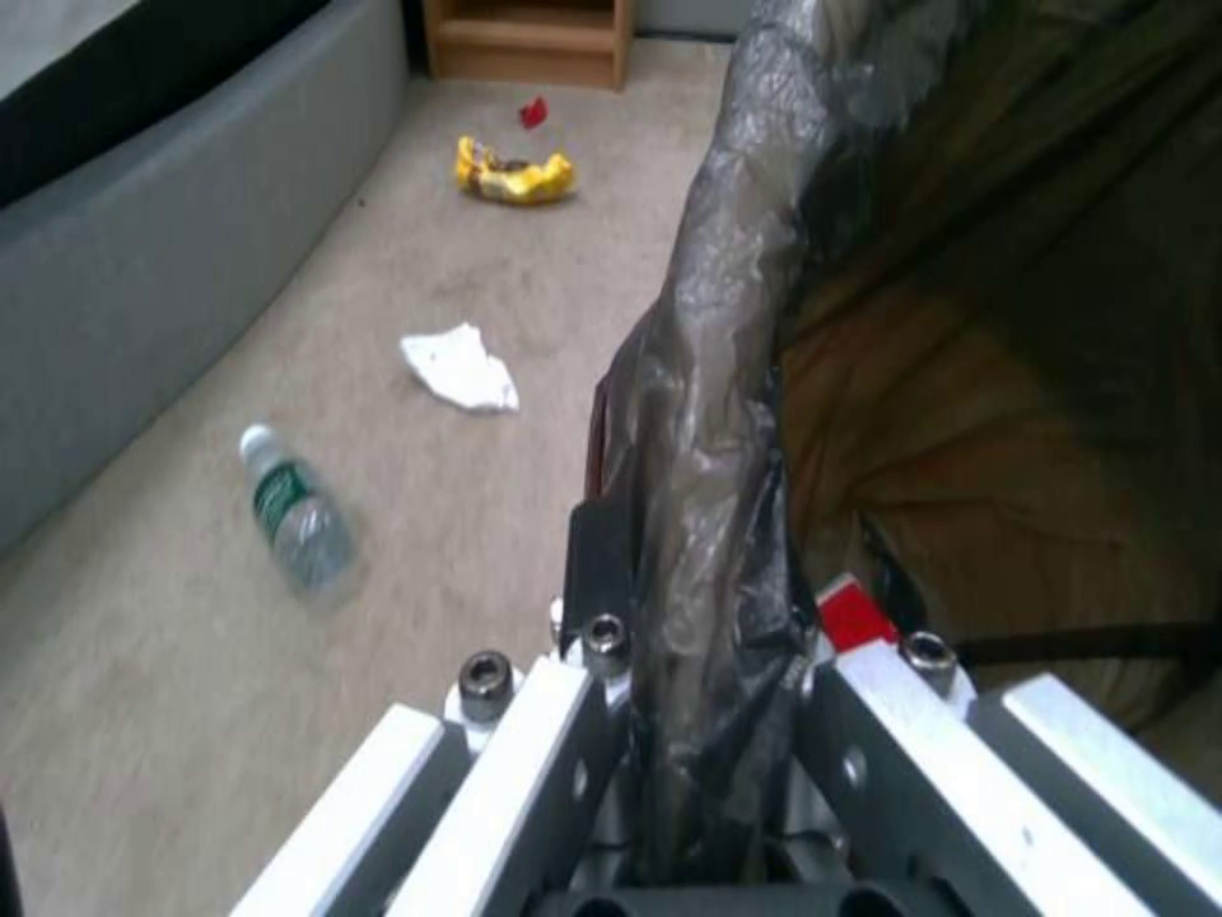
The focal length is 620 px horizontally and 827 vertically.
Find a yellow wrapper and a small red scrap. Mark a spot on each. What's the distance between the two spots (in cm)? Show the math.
Yellow wrapper: pixel (513, 173), depth ≈ 89.5 cm
Small red scrap: pixel (533, 112), depth ≈ 110.5 cm
Offset in the image plane ≈ 15.8 cm
Depth offset = 110.5 - 89.5 = 21.0 cm
Straight-line distance = √(offset in the image plane² + depth offset²) = √(15.8² + 21.0²) = 26.3 cm
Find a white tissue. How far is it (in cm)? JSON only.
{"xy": [462, 368], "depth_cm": 65.2}
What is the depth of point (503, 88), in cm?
117.9
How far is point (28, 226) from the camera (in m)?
0.46
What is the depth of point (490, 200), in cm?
92.3
